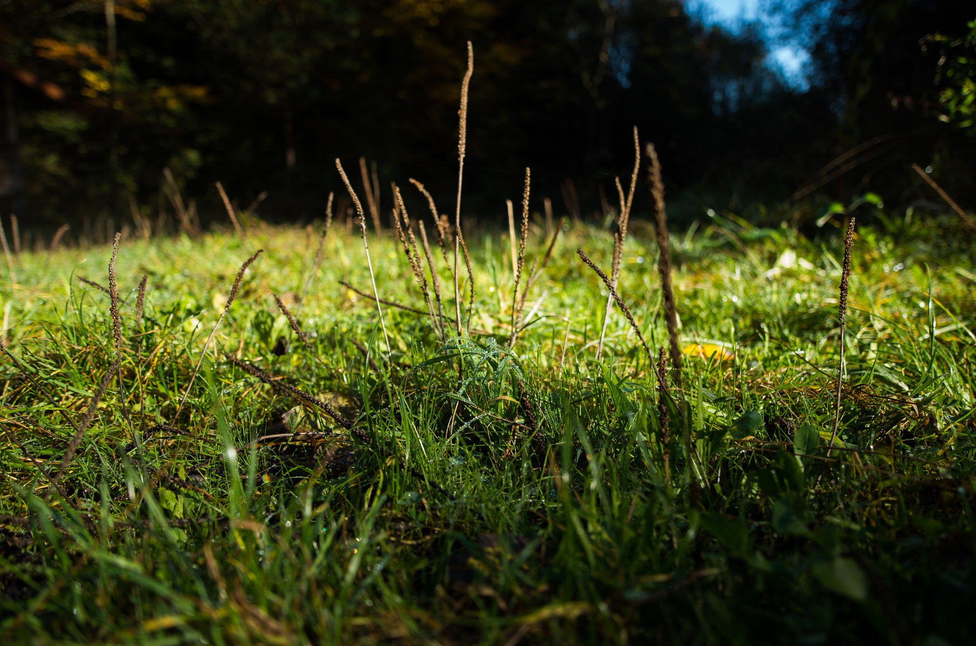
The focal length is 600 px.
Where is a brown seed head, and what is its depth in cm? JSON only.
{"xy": [846, 270], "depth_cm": 36.9}
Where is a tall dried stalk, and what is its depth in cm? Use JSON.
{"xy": [460, 178], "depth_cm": 43.5}
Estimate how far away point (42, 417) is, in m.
0.485
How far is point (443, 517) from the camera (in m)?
0.377
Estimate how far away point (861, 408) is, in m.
0.477
